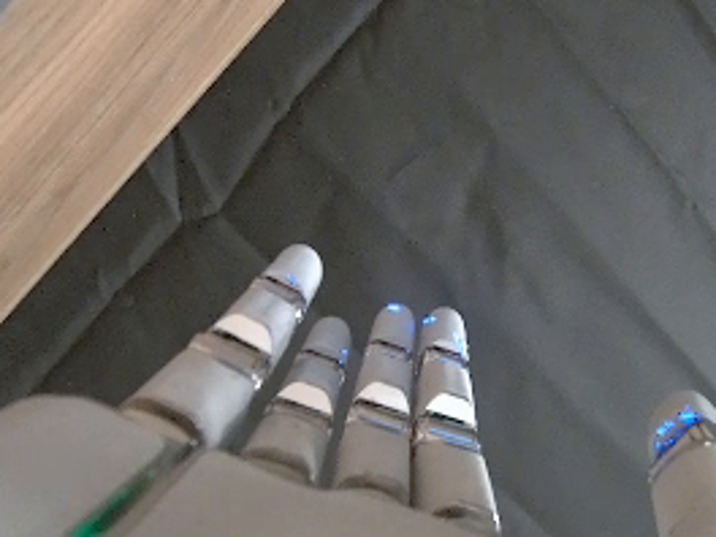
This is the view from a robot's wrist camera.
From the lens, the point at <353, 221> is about 52.3 centimeters away.
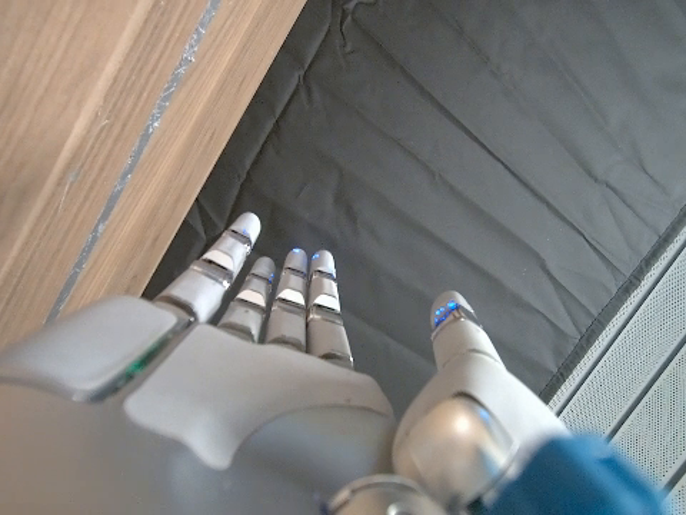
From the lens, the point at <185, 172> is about 43.0 centimeters away.
